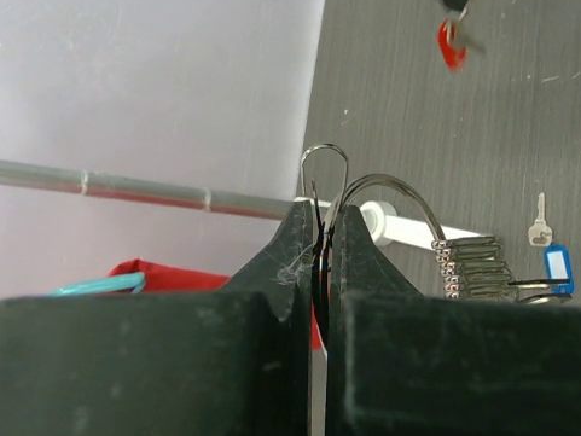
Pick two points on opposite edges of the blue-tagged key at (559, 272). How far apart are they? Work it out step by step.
Real size ≈ 4.4 cm
Opposite edges: (554, 244), (563, 292)
Size in the image = √((563 − 554)² + (292 − 244)²) = 49 px
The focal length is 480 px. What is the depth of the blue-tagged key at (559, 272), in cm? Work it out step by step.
Depth = focal length × real size ÷ size in the image = 480 × 4.4 ÷ 49 = 43.1 cm
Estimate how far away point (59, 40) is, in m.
0.622
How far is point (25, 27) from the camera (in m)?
0.599
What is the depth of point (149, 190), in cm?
43.7
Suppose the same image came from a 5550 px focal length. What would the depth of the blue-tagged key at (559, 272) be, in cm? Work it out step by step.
Depth = focal length × real size ÷ size in the image = 5550 × 4.4 ÷ 49 = 498.4 cm
